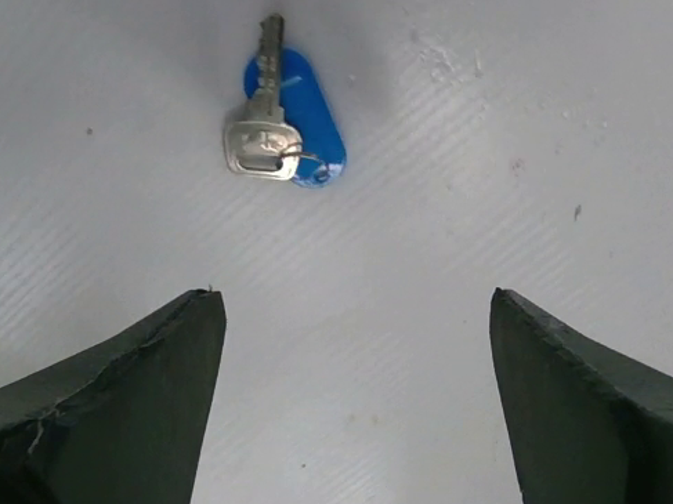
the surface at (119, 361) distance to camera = 9.7 centimeters
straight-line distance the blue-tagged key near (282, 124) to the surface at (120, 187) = 6.2 centimeters
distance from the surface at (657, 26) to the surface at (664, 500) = 19.0 centimeters
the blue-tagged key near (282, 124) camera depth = 20.1 centimeters
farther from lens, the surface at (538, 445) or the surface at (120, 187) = the surface at (120, 187)
